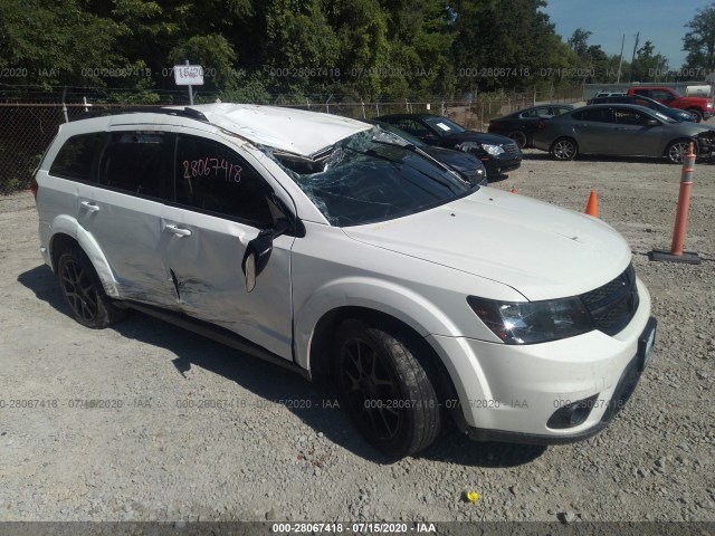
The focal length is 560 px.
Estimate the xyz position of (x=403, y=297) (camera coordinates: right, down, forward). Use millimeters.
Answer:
(222, 141, 2666)

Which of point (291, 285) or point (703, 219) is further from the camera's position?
point (703, 219)

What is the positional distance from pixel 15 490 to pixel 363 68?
2762 cm

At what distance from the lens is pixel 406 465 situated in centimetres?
299

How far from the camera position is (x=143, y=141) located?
399 centimetres

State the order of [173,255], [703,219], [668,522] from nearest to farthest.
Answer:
[668,522] < [173,255] < [703,219]

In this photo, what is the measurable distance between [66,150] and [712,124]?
97.6 feet

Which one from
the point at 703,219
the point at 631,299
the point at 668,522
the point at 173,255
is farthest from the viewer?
the point at 703,219

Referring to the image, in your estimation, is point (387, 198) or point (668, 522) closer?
point (668, 522)

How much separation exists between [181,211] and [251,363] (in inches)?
48.6

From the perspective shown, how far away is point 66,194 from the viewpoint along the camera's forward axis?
453 cm

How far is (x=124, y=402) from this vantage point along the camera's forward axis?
144 inches

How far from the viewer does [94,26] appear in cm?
1364

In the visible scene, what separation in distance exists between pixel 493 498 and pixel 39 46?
511 inches

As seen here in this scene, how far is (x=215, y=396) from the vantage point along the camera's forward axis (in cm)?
368

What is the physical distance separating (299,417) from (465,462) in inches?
41.0

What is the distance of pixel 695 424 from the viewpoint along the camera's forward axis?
126 inches

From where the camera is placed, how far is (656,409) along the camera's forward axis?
338 cm

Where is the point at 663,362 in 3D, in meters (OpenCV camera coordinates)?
(2.14, 0.66, 3.91)

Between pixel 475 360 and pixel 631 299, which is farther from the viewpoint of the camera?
pixel 631 299

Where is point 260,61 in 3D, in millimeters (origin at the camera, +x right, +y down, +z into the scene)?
(-4210, -8981, 24312)

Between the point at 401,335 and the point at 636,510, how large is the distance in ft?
4.46

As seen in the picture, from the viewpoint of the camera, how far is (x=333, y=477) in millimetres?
2920
